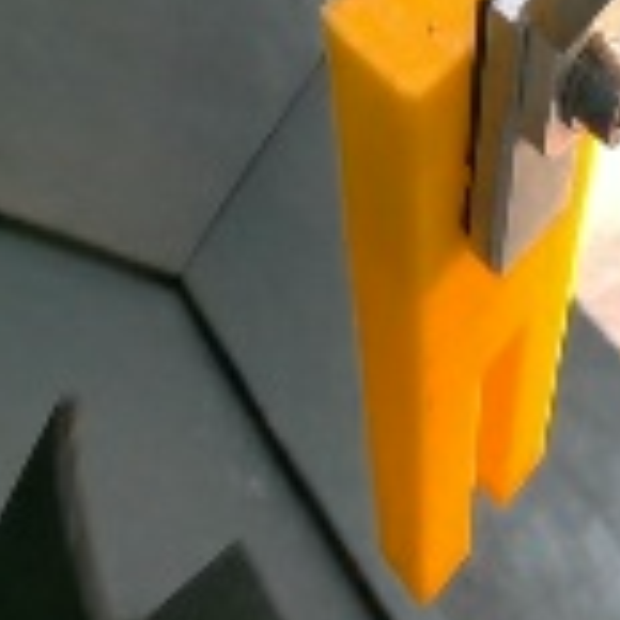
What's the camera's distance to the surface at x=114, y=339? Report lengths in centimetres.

45.1

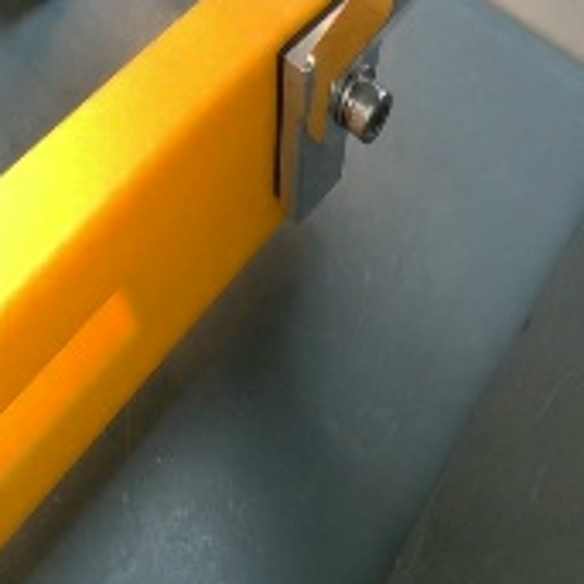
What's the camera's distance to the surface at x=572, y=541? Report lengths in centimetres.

11.4

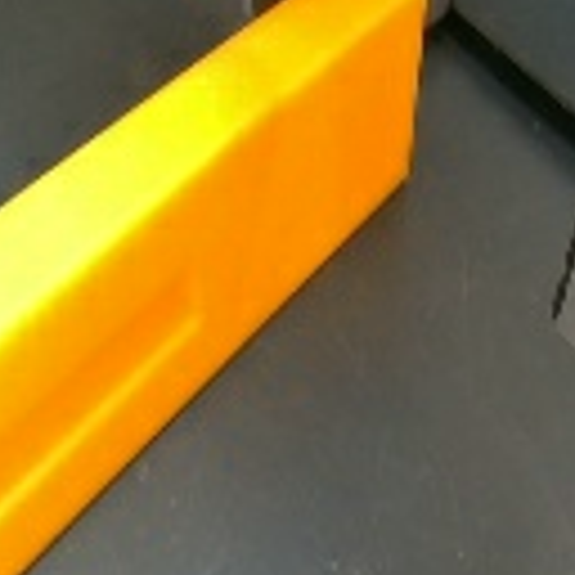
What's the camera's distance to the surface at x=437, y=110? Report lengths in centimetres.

22.2

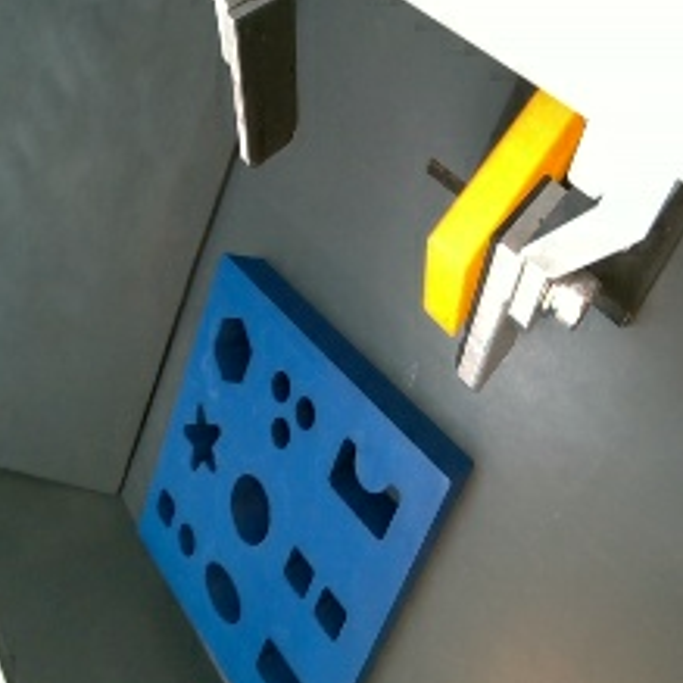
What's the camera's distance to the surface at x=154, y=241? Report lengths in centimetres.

46.6

